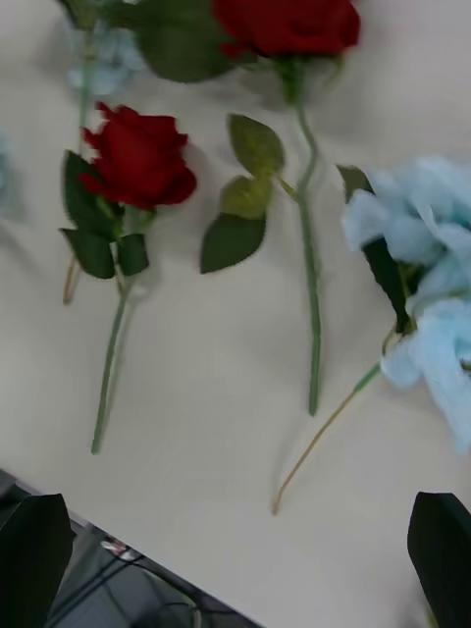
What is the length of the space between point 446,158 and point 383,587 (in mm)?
316

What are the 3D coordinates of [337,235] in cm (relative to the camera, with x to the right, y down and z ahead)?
(7.5, -5.7, 27.2)

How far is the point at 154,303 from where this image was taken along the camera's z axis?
0.334 meters

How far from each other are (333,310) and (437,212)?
9.9 centimetres

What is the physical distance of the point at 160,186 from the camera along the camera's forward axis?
0.271 meters

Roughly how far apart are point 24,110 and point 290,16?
0.268 meters

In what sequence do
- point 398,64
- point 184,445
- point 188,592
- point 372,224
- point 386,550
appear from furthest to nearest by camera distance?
point 188,592, point 184,445, point 386,550, point 398,64, point 372,224

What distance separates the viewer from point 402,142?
0.819ft

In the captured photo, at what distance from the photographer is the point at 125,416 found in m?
0.363

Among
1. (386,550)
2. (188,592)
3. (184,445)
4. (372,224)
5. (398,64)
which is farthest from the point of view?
(188,592)

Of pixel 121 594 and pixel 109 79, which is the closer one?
pixel 109 79

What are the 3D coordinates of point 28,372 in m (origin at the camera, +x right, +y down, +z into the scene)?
(-0.211, 0.060, 0.401)

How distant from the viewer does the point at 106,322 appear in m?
0.355

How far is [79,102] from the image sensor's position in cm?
33.4

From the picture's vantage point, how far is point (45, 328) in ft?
1.257

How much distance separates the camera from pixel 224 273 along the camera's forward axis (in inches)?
12.09

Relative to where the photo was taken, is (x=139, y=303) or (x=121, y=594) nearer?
(x=139, y=303)

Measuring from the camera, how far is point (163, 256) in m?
0.324

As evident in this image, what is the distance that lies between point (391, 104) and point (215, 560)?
393 mm

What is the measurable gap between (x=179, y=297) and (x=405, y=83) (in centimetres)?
22.0

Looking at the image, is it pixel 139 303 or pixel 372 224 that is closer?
pixel 372 224

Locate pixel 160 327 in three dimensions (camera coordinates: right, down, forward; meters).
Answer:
(-0.061, 0.010, 0.335)

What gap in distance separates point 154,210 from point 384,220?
159 mm
